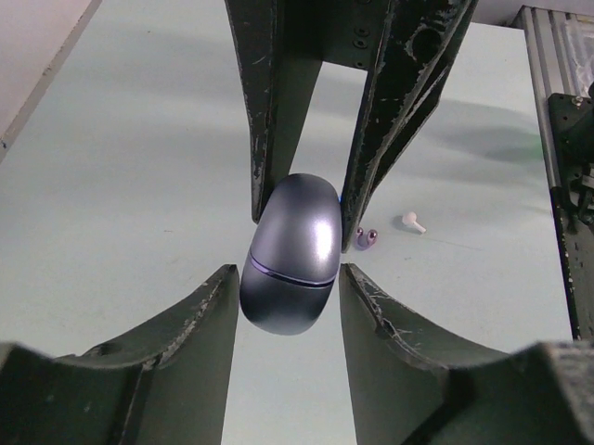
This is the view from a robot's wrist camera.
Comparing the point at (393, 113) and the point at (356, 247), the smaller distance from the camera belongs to the point at (393, 113).
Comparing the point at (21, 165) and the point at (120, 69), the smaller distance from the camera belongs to the point at (21, 165).
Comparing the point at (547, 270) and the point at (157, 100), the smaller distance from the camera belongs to the point at (547, 270).
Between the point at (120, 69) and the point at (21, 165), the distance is 197 millimetres.
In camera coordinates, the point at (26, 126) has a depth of 528 millimetres.
